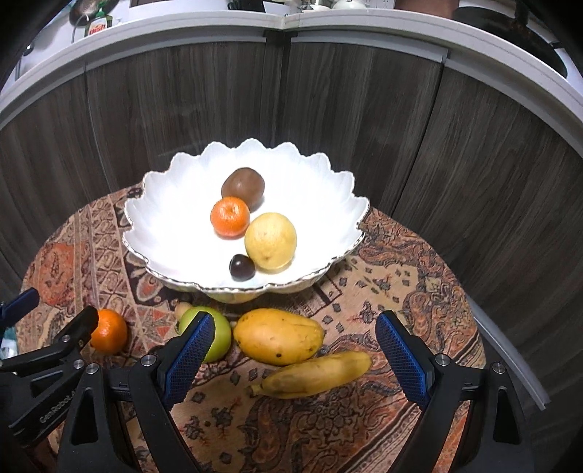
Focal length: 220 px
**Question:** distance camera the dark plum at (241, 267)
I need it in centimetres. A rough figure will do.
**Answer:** I'd say 21 cm.

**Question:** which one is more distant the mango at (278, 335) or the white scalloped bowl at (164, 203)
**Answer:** I'd go with the white scalloped bowl.

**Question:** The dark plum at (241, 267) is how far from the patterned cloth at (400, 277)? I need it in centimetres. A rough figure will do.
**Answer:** They're about 19 cm apart.

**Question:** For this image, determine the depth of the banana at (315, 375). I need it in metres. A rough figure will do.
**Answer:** Close to 0.15 m.

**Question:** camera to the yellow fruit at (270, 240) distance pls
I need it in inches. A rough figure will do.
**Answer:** About 8 in from the camera.

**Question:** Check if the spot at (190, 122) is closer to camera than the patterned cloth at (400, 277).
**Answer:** No

